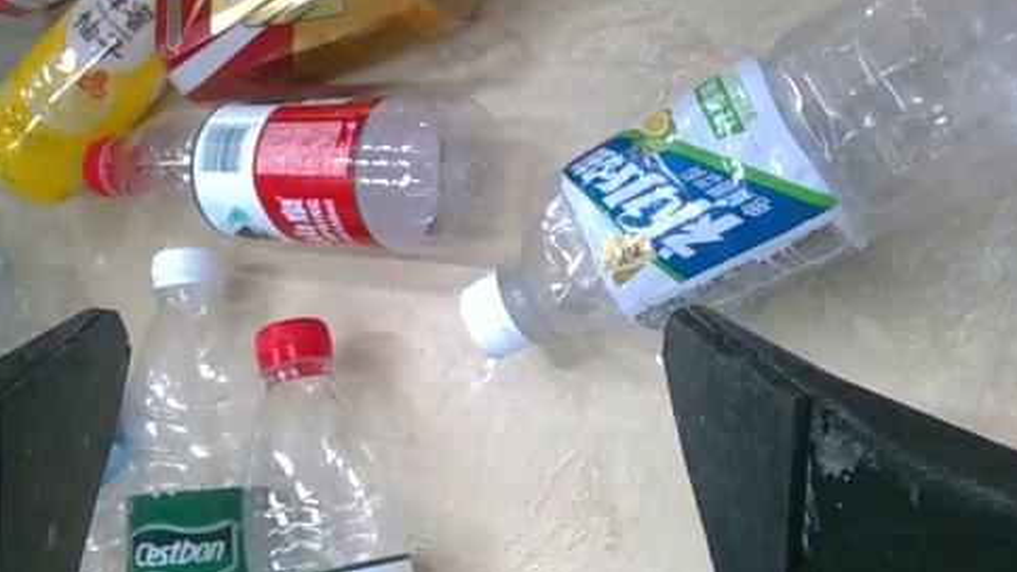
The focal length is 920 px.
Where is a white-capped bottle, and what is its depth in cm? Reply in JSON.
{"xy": [849, 138], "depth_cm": 25.3}
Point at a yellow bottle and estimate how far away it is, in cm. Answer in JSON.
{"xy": [79, 91], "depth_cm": 46.7}
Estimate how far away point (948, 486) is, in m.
0.075
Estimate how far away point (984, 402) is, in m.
0.277
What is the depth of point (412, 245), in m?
0.359
